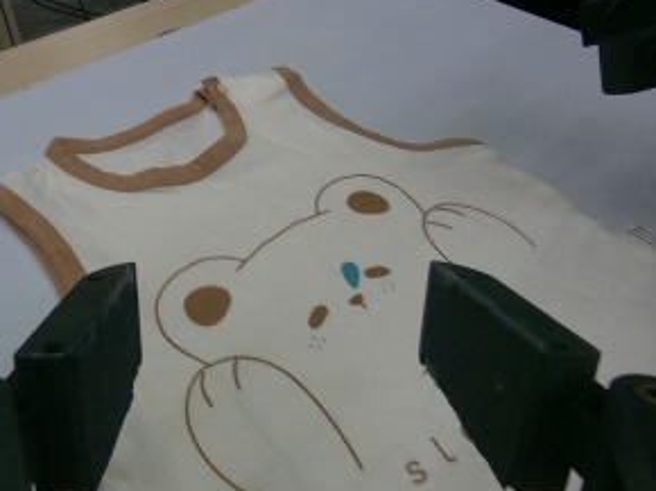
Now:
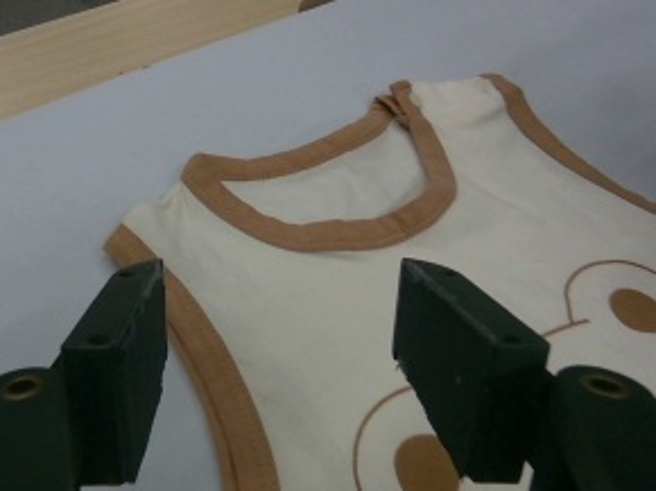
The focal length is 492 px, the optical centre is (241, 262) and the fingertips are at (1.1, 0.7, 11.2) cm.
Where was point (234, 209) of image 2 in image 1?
[83, 170]
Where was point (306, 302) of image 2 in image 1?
[131, 219]
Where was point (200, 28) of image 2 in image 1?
[72, 61]
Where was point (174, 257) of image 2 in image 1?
[37, 200]
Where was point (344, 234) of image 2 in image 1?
[161, 176]
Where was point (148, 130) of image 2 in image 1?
[22, 127]
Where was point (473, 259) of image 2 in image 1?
[256, 184]
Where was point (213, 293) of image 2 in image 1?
[64, 219]
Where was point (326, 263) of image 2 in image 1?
[148, 196]
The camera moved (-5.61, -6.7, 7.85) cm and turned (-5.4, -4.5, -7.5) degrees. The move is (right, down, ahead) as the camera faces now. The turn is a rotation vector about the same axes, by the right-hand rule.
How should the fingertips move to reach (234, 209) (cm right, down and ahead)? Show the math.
In image 1: (83, 170)
Lens distortion: small
Without the rotation = (83, 170) rotated by (5.4, 4.5, 7.5) degrees = (138, 106)
Shift in y = 106 - 209 = -103 px
Pixels from centre = 106 - 262 = -156 px
Depth = (focal length * move down - pixels from centre * move ahead) / shift = (492 * (-6.7) - (-156) * 7.85) / (-103) = (-3296.4 - (-1224.6)) / (-103) = -2071.8 / (-103) = 20.1 cm
Right of the camera = (x - centre x) * depth / focal length = (234 - 241) * 20.1 / 492 = -0.3 cm
Down from the camera = (y - centre y) * depth / focal length = (209 - 262) * 20.1 / 492 = -2.2 cm
From the fingertips = (right, down, depth) - fingertips = (-0.3, -2.2, 20.1) - (1.1, 0.7, 11.2) = (-1.4, -2.9, 8.9) cm
Is that point where the fingertips would close? no
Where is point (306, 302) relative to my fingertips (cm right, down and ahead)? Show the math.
In image 1: (131, 219)
Lens distortion: small
Without the rotation = (131, 219) rotated by (5.4, 4.5, 7.5) degrees = (179, 161)
Shift in y = 161 - 302 = -141 px
Pixels from centre = 161 - 262 = -101 px
Depth = (focal length * move down - pixels from centre * move ahead) / shift = (492 * (-6.7) - (-101) * 7.85) / (-141) = (-3296.4 - (-792.85)) / (-141) = -2503.55 / (-141) = 17.8 cm
Right of the camera = (x - centre x) * depth / focal length = (306 - 241) * 17.8 / 492 = 2.4 cm
Down from the camera = (y - centre y) * depth / focal length = (302 - 262) * 17.8 / 492 = 1.4 cm
From the fingertips = (right, down, depth) - fingertips = (2.4, 1.4, 17.8) - (1.1, 0.7, 11.2) = (1.3, 0.7, 6.6) cm
Is that point where the fingertips would close? no
